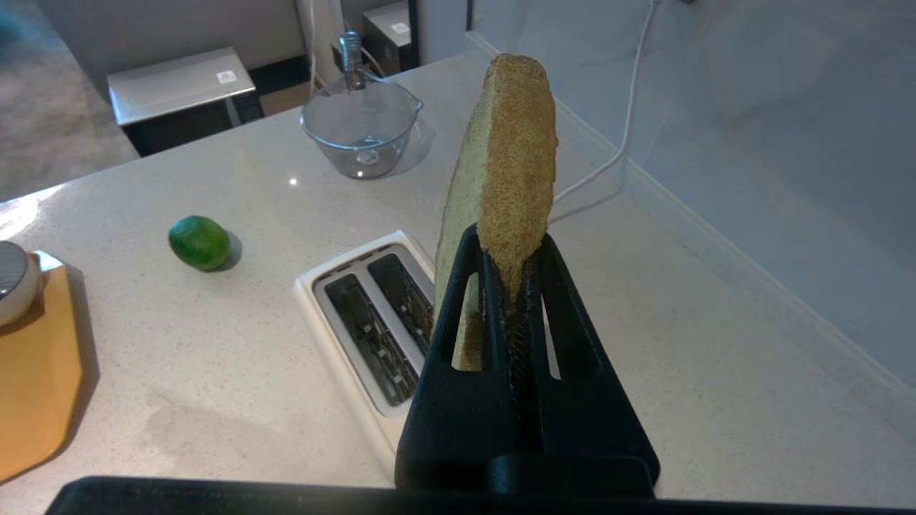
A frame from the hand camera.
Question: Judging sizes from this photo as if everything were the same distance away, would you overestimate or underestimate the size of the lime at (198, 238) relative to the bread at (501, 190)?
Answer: underestimate

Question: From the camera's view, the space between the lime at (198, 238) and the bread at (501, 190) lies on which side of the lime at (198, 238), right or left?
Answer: right

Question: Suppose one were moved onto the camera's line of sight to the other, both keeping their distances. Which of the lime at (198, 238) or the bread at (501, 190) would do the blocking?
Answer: the bread

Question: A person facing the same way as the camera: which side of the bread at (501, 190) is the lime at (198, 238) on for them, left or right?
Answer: left

